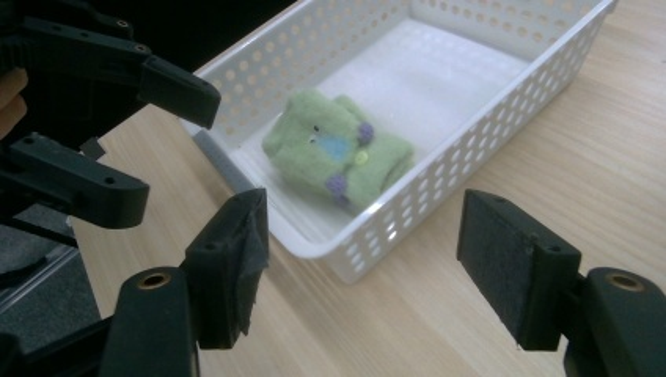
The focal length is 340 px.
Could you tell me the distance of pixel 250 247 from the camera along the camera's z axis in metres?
0.081

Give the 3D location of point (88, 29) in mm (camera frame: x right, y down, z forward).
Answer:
(-119, -78, 165)

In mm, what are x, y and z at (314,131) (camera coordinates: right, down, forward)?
(-14, -45, 271)

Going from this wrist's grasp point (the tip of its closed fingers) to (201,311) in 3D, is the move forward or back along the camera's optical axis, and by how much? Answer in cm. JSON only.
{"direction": "back", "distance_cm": 4.4}

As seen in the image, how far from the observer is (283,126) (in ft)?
0.905

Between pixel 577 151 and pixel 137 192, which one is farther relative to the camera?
pixel 577 151

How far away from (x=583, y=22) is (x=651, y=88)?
4.34 inches

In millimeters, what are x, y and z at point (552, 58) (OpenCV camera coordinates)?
(141, -83, 218)

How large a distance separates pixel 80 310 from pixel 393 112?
1.229 meters

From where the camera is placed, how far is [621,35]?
0.991ft

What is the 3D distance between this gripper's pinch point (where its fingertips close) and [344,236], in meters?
0.064

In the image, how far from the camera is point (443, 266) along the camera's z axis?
235 mm

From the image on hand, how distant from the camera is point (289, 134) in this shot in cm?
27.2

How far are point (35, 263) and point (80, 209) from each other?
4.926 ft

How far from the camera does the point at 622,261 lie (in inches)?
8.23

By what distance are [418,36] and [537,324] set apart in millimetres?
363

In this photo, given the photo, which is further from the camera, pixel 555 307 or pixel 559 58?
pixel 559 58

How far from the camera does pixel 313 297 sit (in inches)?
9.72

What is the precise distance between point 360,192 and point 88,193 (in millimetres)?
169

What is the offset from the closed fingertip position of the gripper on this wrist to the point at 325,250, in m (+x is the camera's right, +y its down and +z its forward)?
(-0.012, 0.025, 0.060)

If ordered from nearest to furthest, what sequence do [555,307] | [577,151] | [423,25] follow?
[555,307], [577,151], [423,25]

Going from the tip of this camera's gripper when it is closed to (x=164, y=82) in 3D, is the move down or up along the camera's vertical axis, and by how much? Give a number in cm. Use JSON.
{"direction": "up", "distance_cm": 6.0}

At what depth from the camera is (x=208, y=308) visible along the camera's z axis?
0.068 meters

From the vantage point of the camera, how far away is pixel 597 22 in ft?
0.769

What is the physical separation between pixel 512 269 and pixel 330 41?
326 mm

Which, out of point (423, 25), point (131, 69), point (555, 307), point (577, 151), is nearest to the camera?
point (555, 307)

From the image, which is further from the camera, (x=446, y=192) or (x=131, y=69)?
(x=446, y=192)
